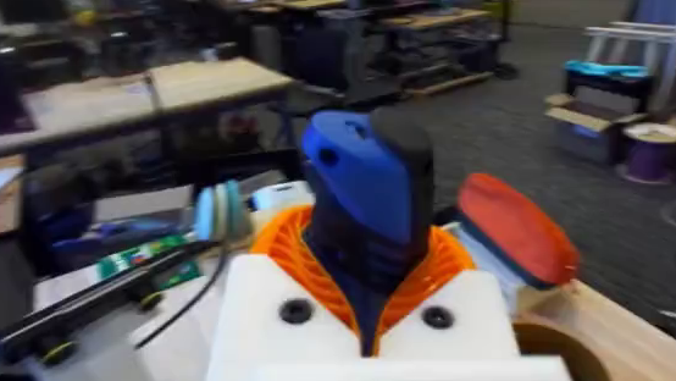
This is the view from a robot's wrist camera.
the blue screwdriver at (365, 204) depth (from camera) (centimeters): 14.1
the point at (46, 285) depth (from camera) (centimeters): 81.3
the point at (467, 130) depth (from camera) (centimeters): 367.7
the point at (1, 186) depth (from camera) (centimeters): 138.8
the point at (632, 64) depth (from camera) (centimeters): 304.5
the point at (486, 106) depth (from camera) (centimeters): 411.6
